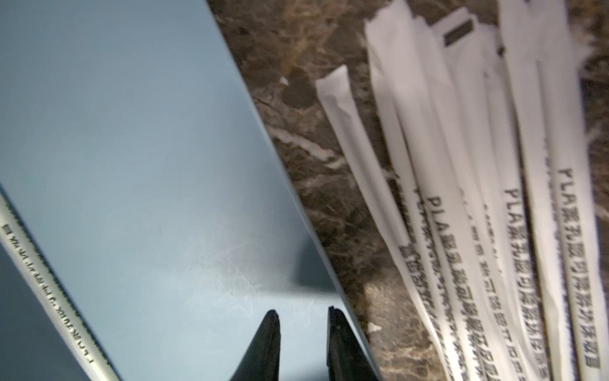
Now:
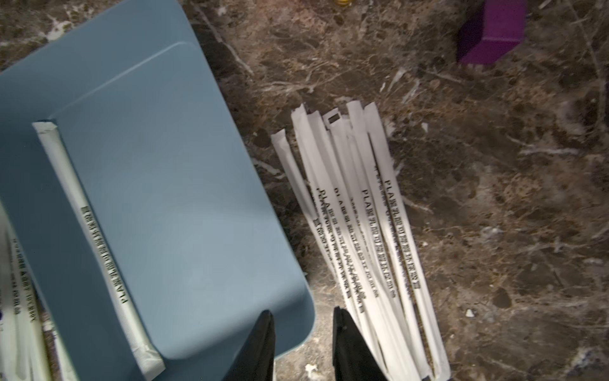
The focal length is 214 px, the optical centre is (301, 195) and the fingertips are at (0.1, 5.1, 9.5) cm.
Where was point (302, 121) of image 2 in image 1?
[398, 40]
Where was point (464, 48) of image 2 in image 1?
out of view
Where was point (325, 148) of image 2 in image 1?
[441, 102]
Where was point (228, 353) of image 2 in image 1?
out of view
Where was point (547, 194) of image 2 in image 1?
out of view
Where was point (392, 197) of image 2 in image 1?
[572, 203]
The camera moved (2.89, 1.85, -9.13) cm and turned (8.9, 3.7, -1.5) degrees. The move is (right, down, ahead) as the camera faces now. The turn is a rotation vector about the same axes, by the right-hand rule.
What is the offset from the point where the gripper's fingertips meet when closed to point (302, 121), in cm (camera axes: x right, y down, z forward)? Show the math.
Same point in image 1: (398, 40)
Lens distortion: small
Corrected for the turn = (398, 40) rotated by (-8.9, -3.7, 1.5) degrees = (377, 91)
Disparity in x = 377 − 302 = 75 px
Pixels from centre = 377 − 301 = 76 px
Depth = (focal length × move right − pixels from centre × move ahead) ÷ disparity = (214 × 2.89 − 76 × (-9.13)) ÷ 75 = (618.46 − (-693.88)) ÷ 75 = 1312.34 ÷ 75 = 17.5 cm
Right of the camera ≈ 0.1 cm
Down from the camera ≈ -5.6 cm
From the fingertips = (right, down, depth) − fingertips = (0.1, -5.6, 17.5) − (0.1, 5.1, 9.5) = (0.0, -10.7, 8.0) cm
Is that point where the fingertips would close? no
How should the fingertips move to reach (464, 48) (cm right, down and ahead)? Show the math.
Same point in image 1: out of view, so can't triangulate
Depth by eye ≈ 17.8 cm
Right of the camera ≈ 13.7 cm
Down from the camera ≈ -11.5 cm
From the fingertips = (right, down, depth) − fingertips = (13.7, -11.5, 17.8) − (0.1, 5.1, 9.5) = (13.6, -16.6, 8.3) cm
Is that point where the fingertips would close? no
